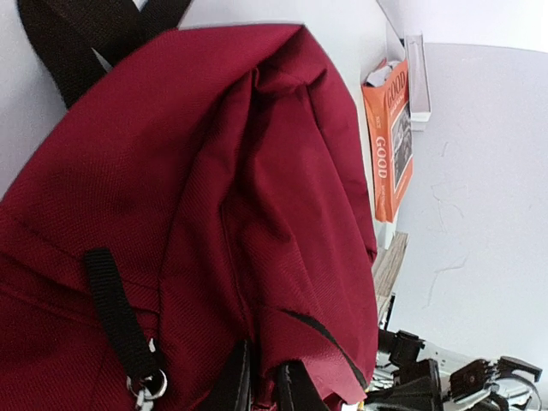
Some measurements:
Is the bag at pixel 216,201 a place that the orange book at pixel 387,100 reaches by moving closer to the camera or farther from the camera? closer
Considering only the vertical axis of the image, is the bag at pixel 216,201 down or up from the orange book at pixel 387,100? down
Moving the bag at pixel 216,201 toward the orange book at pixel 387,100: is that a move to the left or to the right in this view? right
